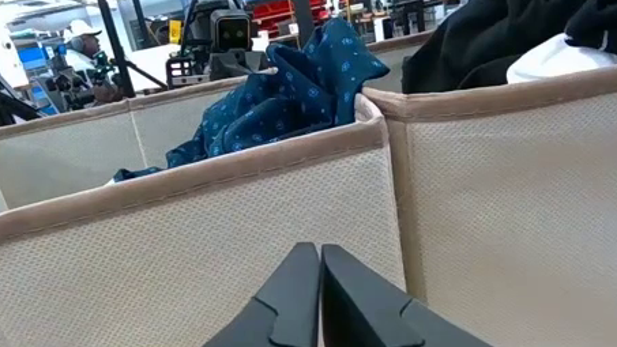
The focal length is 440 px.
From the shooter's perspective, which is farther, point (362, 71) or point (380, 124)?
point (362, 71)

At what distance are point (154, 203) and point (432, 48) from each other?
0.895 ft

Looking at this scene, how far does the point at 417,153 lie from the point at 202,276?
8.8cm

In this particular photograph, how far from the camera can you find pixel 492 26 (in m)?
0.30

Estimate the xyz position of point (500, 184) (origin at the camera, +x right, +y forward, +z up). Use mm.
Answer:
(68, 162, -4)

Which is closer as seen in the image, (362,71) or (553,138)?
(553,138)

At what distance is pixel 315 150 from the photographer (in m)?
0.15

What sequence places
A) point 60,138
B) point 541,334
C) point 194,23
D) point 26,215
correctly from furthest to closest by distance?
point 194,23 > point 60,138 > point 541,334 > point 26,215

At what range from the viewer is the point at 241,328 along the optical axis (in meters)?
0.06

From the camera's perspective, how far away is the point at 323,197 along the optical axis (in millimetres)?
152

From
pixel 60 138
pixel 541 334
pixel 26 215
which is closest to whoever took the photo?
pixel 26 215

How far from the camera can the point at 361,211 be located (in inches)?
6.23

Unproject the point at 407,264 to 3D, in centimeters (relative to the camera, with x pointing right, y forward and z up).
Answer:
(3.9, 17.6, -3.6)

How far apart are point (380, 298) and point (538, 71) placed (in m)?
0.23

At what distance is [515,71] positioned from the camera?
264mm

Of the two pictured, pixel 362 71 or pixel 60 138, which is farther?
pixel 60 138

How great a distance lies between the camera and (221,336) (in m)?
0.06

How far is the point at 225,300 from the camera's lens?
151 millimetres

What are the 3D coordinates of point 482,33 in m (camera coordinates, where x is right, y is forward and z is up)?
(0.115, 0.307, 0.093)

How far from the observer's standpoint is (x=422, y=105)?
156mm

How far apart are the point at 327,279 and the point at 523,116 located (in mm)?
104

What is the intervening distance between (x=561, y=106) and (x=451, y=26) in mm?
188

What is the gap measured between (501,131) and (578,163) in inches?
1.23
